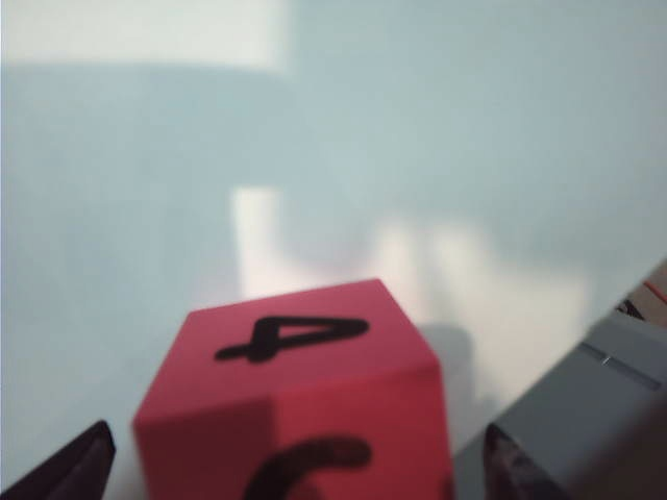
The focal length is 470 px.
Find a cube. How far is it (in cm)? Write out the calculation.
Pixel: (297, 400)
Edge pixels: (149, 390), (443, 390)
Size in pixels = 443 - 149 = 294 px
True size ~ 5.2 cm
Distance = focal length * true size / size in pixels = 470 * 5.2 / 294 = 8.3 cm
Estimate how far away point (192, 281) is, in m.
0.122
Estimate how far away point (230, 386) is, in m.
0.082
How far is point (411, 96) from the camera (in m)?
0.119
